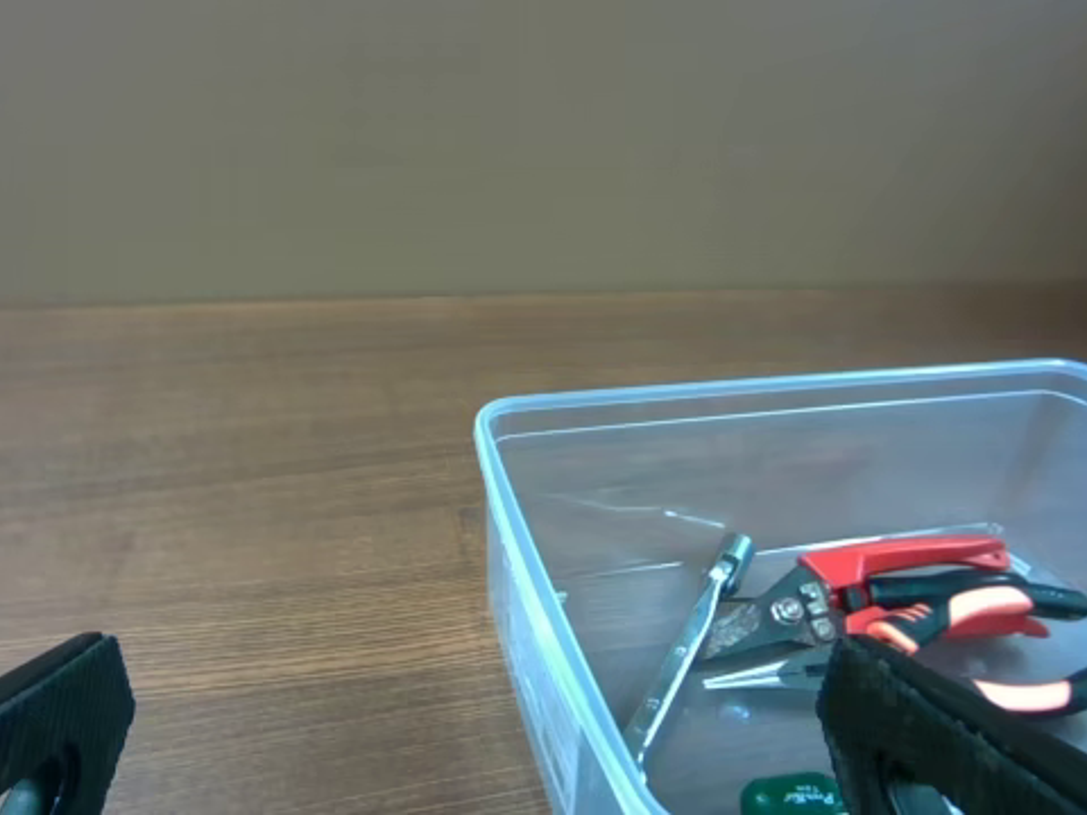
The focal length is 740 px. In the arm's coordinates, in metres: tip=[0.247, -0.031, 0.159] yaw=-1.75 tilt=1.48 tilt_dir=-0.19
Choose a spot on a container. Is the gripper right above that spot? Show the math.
Container: at (515, 544)
Going straight down, the gripper lands: below the image
Error right in the image ≈ 0.016 m
Error up in the image ≈ 0.111 m
Image right, in the arm's axes = (cos(yaw), sin(yaw)) = (cos(-1.75), sin(-1.75)) = (-0.178, -0.984)
Image up, in the arm's axes = (-sin(yaw), cos(yaw)) = (0.984, -0.178)
Move = error right * image right + error up * image up = 0.016 * (-0.178, -0.984) + 0.111 * (0.984, -0.178) = (0.106, -0.036) m
New position = tip + move = (0.247, -0.031) + (0.106, -0.036) = (0.353, -0.067) m
Length of the move = sqrt(0.106^2 + (-0.036)^2) = 0.112 m
Lined up (within 0.02 m)? 0.112 >= 0.02, so no
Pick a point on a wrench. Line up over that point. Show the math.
Wrench: at (689, 641)
Going straight down, the gripper lands: below the image
Error right in the image ≈ 0.099 m
Error up in the image ≈ 0.153 m
Image right, in the arm's axes = (cos(yaw), sin(yaw)) = (cos(-1.75), sin(-1.75)) = (-0.178, -0.984)
Image up, in the arm's axes = (-sin(yaw), cos(yaw)) = (0.984, -0.178)
Move = error right * image right + error up * image up = 0.099 * (-0.178, -0.984) + 0.153 * (0.984, -0.178) = (0.133, -0.125) m
New position = tip + move = (0.247, -0.031) + (0.133, -0.125) = (0.380, -0.156) m
Length of the move = sqrt(0.133^2 + (-0.125)^2) = 0.183 m
Lined up before moving (within 0.02 m)? 0.183 >= 0.02, so no
